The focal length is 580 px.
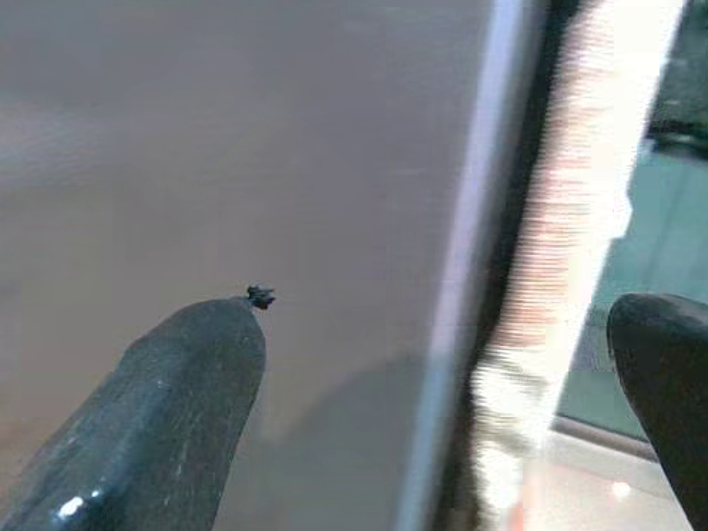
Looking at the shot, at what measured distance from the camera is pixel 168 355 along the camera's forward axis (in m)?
0.071

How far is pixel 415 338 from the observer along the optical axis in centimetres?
18.8

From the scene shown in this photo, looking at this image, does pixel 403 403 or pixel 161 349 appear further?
pixel 403 403

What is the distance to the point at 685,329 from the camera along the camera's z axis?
7.7 centimetres

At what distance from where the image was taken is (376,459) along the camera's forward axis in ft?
0.701

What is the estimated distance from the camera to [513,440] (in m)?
0.193

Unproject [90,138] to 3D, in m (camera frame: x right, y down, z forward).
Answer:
(-0.094, -0.046, 0.212)

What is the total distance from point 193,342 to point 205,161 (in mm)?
131

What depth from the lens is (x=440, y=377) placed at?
19.1cm

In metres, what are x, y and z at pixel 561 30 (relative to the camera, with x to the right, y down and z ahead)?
(0.053, -0.060, 0.142)

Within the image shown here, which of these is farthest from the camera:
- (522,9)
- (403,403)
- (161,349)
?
(403,403)

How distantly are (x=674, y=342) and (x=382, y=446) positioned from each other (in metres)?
0.147

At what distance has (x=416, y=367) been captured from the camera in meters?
0.193

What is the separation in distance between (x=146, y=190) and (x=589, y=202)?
0.149m

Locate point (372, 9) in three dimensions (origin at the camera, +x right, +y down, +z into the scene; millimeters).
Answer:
(5, -70, 157)

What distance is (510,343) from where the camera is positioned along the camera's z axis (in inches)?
7.10

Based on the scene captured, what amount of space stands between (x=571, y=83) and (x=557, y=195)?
0.101ft

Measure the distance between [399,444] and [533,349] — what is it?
0.062 m

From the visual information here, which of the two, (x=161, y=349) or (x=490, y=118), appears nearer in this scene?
(x=161, y=349)

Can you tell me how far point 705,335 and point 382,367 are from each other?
132 millimetres

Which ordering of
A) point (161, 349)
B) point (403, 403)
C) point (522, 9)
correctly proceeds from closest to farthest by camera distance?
1. point (161, 349)
2. point (522, 9)
3. point (403, 403)

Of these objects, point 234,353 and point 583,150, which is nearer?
point 234,353

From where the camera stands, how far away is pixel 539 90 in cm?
14.8
